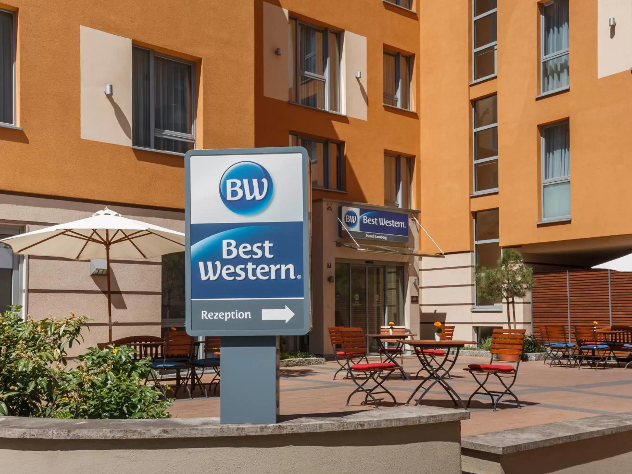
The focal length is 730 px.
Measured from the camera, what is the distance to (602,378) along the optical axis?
535 inches

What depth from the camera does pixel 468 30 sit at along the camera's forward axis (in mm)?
21984

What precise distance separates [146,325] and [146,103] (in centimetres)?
425

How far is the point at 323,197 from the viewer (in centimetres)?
1983

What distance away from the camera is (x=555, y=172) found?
1963cm

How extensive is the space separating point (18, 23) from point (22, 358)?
8.38 m

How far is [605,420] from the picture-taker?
20.8 feet

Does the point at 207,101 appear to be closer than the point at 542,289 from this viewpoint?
Yes

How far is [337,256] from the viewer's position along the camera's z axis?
1924 cm

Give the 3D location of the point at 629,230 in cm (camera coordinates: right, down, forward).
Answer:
(742, -15, 1740)

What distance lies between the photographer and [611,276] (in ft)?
59.7

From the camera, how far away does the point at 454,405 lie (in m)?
9.27

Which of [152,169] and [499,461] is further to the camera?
[152,169]

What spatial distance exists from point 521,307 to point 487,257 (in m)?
2.06

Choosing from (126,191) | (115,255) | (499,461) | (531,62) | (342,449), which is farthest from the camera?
(531,62)

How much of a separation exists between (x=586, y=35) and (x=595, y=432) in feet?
49.8

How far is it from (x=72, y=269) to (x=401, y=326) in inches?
420

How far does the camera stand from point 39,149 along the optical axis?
12.1 m

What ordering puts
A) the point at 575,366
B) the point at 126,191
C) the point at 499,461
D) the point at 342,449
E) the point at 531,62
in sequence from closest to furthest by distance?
the point at 342,449
the point at 499,461
the point at 126,191
the point at 575,366
the point at 531,62

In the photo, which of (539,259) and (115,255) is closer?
(115,255)

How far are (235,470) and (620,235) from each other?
15.8 meters

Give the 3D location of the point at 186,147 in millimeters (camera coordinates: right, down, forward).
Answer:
(-2570, -1777, 14405)

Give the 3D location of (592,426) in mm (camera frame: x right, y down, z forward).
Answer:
(2261, 1556, 6007)
